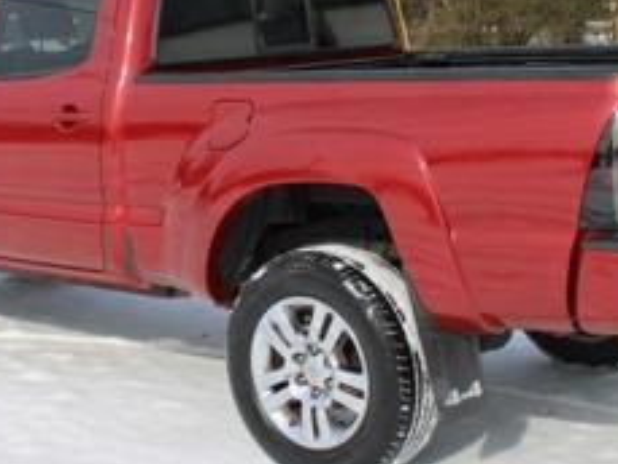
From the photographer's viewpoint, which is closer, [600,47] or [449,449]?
[449,449]

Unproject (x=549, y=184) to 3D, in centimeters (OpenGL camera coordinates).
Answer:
(68, 14, -380)

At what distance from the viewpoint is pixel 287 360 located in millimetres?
4525

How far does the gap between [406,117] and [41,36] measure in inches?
77.7

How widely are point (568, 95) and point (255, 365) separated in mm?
1490

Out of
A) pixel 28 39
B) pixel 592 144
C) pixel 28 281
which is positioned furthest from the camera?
pixel 28 281

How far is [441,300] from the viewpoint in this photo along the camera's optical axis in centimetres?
414

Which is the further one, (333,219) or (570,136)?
(333,219)

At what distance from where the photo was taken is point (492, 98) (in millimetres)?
3891

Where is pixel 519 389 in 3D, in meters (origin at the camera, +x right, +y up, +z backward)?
(0.88, -0.66, -5.65)

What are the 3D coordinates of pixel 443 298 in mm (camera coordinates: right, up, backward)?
(415, -202, -4132)

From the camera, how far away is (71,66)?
5.21 meters

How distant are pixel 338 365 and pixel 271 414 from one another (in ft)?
1.06

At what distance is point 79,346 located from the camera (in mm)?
6391

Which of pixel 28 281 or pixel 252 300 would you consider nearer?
pixel 252 300

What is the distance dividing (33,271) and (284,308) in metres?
1.52

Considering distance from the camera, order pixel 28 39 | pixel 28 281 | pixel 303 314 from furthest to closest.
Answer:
1. pixel 28 281
2. pixel 28 39
3. pixel 303 314

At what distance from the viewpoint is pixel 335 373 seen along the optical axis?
4.42 metres

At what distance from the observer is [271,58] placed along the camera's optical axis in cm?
550

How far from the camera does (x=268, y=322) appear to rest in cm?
452

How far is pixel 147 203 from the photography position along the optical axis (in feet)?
16.2

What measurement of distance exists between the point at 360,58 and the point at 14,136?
1589mm

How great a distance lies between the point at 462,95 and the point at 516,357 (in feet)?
8.14
